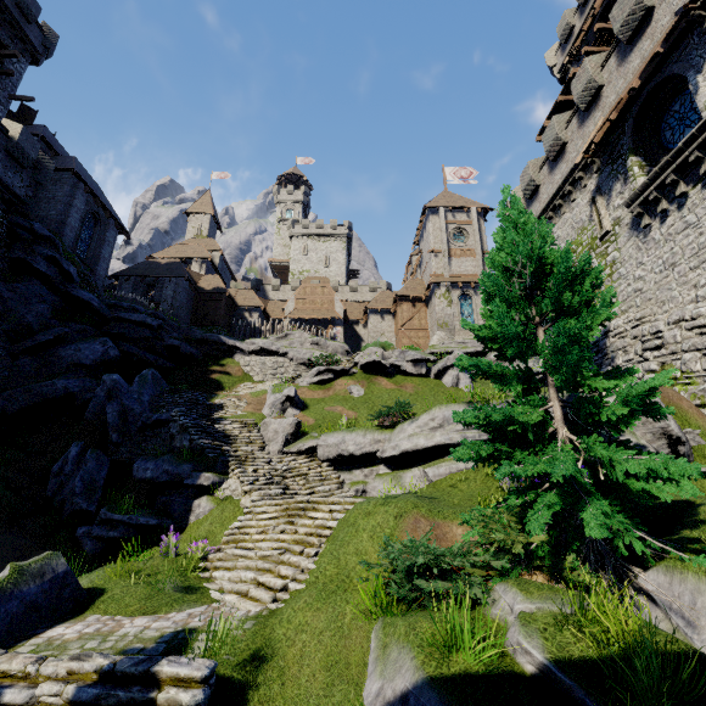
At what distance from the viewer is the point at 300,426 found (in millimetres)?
18163

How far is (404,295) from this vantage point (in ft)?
130

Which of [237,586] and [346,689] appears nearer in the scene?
[346,689]

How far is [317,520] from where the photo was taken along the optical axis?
10.5 m

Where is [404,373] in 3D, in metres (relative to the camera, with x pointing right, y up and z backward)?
(3.54, -1.32, -26.57)

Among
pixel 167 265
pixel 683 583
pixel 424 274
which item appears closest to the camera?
pixel 683 583

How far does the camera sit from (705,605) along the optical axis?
542 centimetres

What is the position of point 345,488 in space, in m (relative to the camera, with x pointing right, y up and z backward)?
(-0.29, -5.18, -15.12)

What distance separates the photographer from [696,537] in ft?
21.5

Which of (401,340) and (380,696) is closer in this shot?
(380,696)

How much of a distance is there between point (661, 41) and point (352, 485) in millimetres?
19498

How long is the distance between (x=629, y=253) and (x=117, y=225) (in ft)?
111

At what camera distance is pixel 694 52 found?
1279 cm

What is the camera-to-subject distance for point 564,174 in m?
20.0

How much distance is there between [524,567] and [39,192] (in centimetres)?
2976

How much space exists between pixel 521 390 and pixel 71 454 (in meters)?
19.3

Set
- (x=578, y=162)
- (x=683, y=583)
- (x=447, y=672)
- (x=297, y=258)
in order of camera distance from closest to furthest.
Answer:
1. (x=447, y=672)
2. (x=683, y=583)
3. (x=578, y=162)
4. (x=297, y=258)

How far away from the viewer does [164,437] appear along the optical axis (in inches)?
705

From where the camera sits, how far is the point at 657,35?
13831mm

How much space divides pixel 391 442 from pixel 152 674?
9.60m

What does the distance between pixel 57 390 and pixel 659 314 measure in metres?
28.5

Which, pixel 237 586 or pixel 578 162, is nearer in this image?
pixel 237 586

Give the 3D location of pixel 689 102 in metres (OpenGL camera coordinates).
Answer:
(12.47, 9.28, -13.93)
